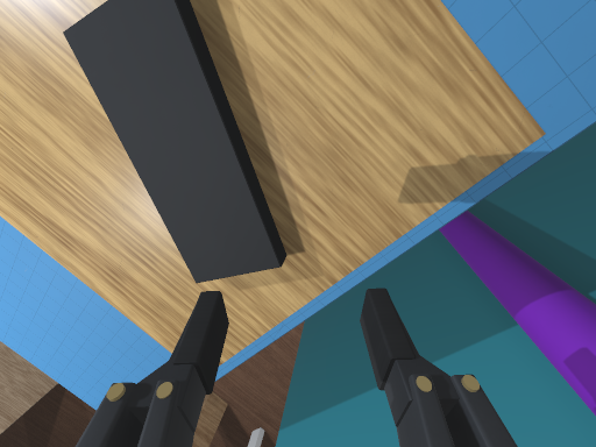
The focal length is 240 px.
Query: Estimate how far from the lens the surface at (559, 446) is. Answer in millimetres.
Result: 283 mm
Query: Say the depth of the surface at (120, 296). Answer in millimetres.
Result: 311 mm
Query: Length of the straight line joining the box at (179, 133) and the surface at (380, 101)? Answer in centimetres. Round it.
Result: 15 cm
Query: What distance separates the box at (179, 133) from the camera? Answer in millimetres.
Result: 190 mm
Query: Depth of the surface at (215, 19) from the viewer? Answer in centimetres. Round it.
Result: 18 cm
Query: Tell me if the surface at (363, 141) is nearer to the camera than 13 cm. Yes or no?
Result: no
